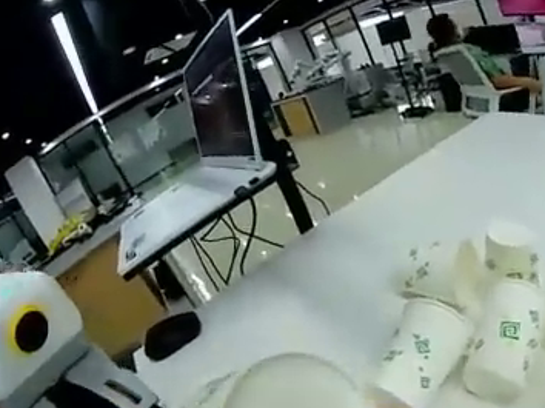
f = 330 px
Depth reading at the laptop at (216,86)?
About 52.0 cm.

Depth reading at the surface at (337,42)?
About 545.9 cm.

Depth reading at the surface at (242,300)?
About 47.2 cm.

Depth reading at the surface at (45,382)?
About 12.4 cm.

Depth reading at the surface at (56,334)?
About 13.4 cm.

